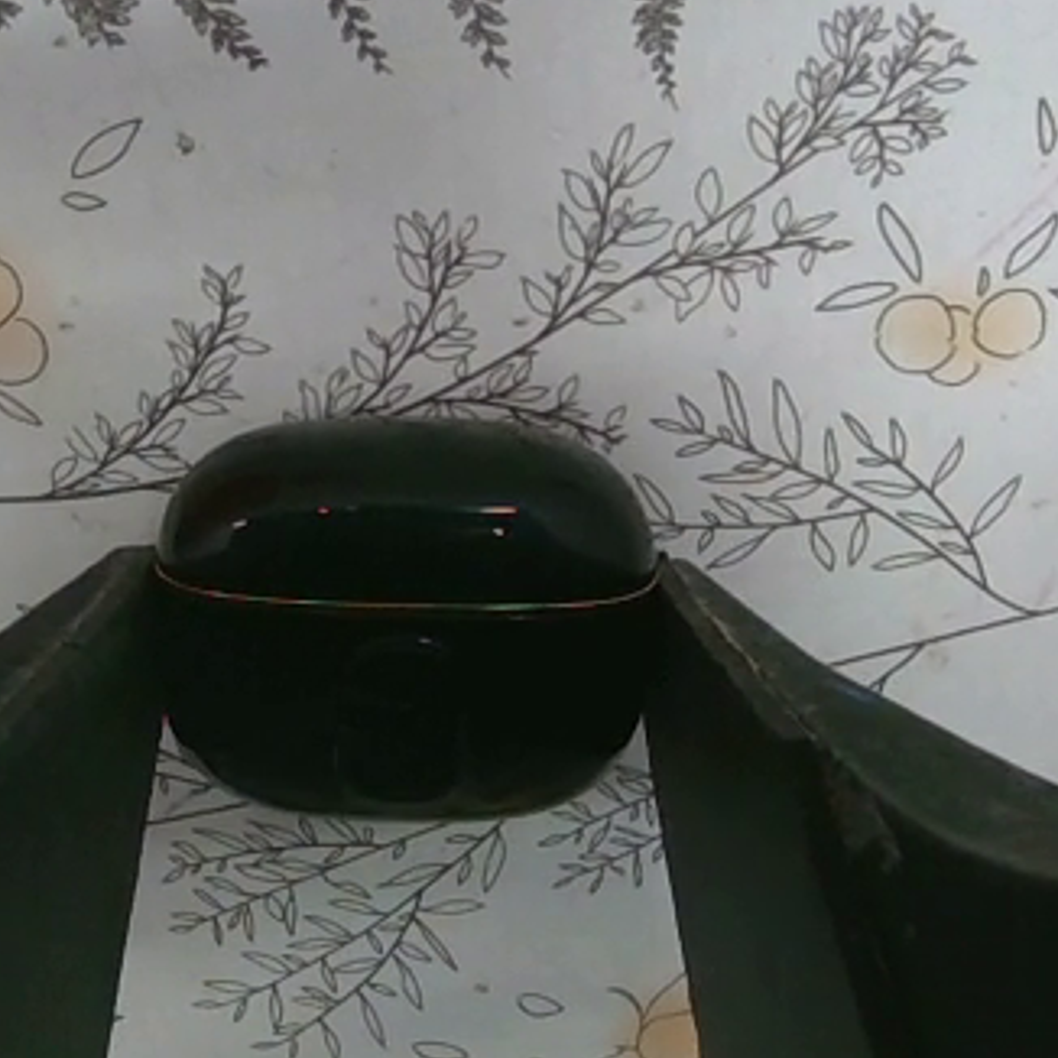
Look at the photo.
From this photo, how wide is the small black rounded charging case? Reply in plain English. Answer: About 5 cm.
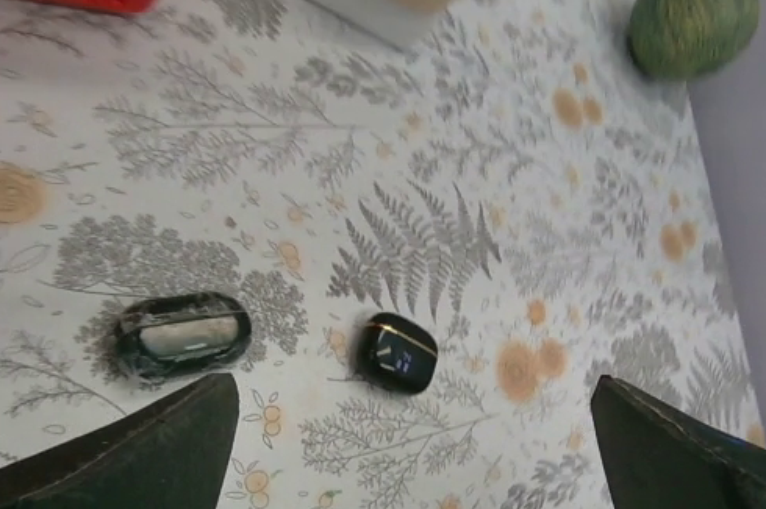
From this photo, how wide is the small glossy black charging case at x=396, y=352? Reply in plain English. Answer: About 5 cm.
